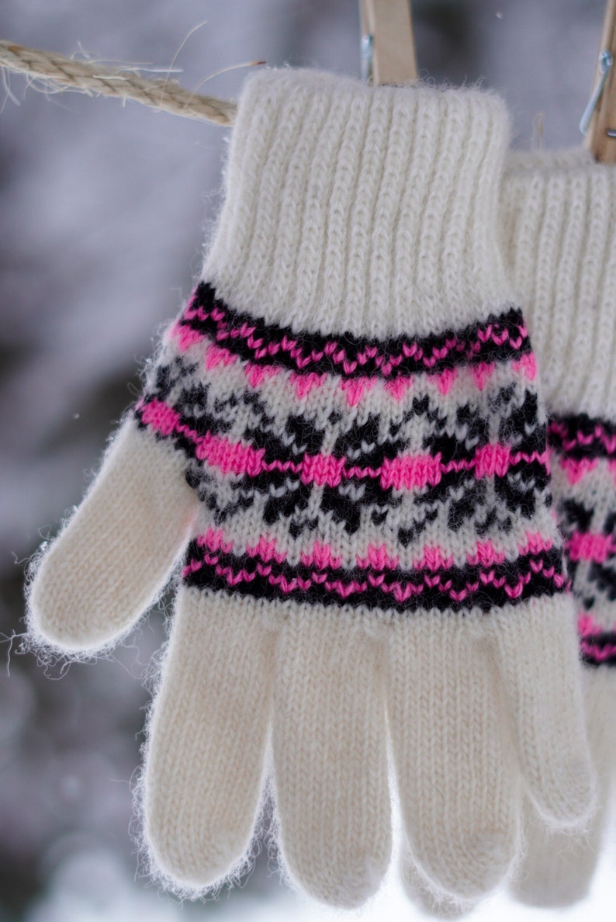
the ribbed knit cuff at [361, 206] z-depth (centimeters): 28
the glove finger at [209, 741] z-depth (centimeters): 27
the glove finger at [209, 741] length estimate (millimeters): 76
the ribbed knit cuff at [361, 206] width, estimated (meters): 0.07
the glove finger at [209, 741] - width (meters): 0.03
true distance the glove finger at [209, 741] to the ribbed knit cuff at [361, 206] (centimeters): 14
